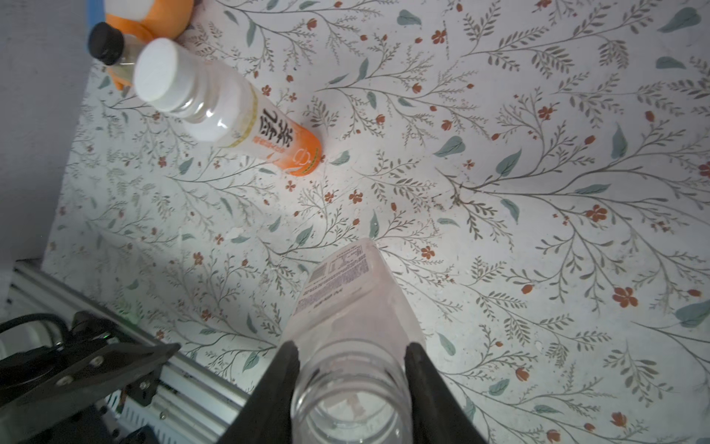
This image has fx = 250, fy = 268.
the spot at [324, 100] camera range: 330 mm
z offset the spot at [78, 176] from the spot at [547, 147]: 199 mm
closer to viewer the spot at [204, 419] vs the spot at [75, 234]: The spot at [204, 419]
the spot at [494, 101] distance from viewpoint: 273 mm
